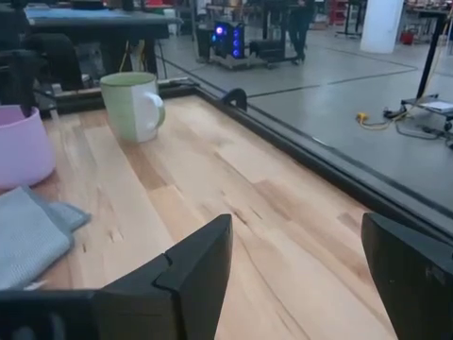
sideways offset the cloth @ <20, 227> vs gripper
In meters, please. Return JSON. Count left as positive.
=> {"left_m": 0.272}
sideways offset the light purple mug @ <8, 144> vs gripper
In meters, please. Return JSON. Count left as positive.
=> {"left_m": 0.319}
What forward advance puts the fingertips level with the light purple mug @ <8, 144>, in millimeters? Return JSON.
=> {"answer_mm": 250}
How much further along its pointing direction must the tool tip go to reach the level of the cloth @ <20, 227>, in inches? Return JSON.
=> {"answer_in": 7.2}
